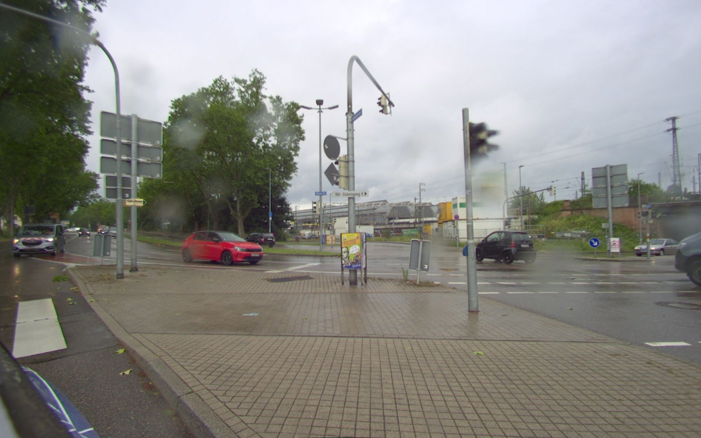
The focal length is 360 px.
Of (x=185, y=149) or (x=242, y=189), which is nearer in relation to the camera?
(x=185, y=149)

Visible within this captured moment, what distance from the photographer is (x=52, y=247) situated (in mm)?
20192

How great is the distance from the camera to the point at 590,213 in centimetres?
4855

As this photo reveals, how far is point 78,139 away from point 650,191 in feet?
245

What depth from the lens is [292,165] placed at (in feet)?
157

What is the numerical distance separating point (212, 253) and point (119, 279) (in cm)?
651

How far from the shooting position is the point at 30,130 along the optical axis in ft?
107

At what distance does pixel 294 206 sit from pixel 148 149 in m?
41.2

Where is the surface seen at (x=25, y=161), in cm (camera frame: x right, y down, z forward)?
(-3870, -658, 4402)

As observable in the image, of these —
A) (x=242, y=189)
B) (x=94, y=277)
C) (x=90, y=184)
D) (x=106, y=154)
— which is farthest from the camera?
(x=90, y=184)

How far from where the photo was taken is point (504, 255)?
17053mm

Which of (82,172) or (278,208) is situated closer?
(278,208)

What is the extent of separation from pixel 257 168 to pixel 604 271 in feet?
138

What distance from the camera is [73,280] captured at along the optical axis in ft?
29.8

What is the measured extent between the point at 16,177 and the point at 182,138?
22052 millimetres

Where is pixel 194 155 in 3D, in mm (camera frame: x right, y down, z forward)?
(-21145, -8509, 51003)

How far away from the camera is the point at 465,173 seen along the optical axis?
6232 mm

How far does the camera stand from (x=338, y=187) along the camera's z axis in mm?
9161

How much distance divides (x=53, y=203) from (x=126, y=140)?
8399cm

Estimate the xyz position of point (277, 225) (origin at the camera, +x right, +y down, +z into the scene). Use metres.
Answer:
(-9.41, 1.06, 50.95)

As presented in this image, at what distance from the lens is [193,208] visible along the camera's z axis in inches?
2503

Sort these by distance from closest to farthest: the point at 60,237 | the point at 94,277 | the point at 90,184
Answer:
the point at 94,277, the point at 60,237, the point at 90,184

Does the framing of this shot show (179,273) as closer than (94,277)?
No
